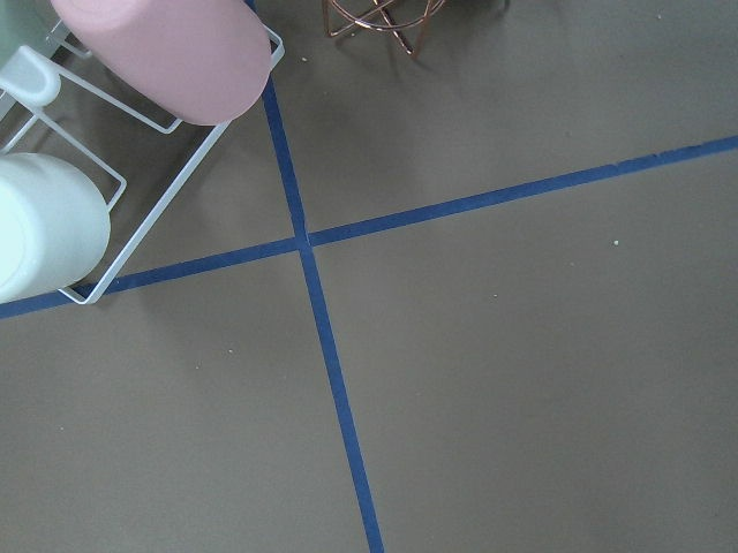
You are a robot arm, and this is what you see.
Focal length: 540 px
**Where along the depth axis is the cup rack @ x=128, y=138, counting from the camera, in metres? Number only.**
0.375

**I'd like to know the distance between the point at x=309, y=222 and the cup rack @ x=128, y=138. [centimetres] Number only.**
13.9

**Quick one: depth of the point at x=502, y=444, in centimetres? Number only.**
38.5

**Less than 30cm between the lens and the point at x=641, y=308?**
no

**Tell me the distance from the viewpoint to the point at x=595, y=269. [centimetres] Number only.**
39.0

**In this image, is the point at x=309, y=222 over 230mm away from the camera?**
yes

